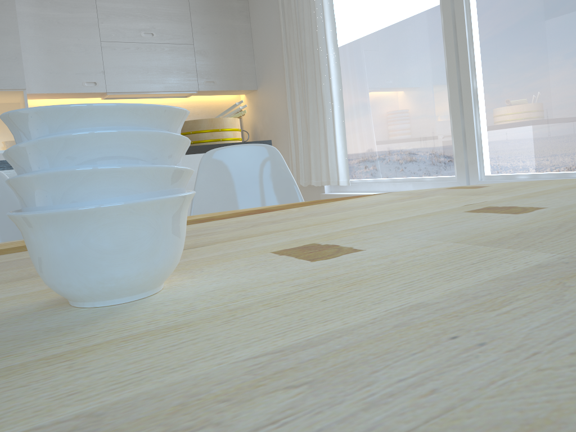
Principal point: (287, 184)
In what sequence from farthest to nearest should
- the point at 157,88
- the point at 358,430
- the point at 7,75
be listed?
the point at 157,88 → the point at 7,75 → the point at 358,430

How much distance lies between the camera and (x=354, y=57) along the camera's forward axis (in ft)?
12.0

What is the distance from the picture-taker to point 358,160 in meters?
3.76

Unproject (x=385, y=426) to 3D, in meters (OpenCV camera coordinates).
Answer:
(0.04, 0.09, 0.18)

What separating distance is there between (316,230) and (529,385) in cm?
50

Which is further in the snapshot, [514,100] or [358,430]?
[514,100]

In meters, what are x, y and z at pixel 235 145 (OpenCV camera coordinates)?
(-0.17, -0.13, 1.65)

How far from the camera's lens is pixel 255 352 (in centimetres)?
27

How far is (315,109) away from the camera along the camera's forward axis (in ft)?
12.6

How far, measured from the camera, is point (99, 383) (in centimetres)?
25

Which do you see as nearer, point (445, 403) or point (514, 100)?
point (445, 403)

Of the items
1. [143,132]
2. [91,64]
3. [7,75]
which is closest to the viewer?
[143,132]

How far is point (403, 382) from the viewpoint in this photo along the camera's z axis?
0.21 metres

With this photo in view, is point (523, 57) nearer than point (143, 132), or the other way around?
point (143, 132)

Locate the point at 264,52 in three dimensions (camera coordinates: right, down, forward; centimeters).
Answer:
(-22, -123, 460)

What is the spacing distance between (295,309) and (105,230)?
0.15 meters

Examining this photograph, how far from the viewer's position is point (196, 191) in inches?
62.1

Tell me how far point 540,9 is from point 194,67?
292 cm

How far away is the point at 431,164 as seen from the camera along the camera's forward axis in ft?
10.3

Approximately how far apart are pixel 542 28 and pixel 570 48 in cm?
18

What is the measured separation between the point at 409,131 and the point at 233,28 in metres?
2.23

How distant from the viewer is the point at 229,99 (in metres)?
5.08

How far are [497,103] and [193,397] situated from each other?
110 inches
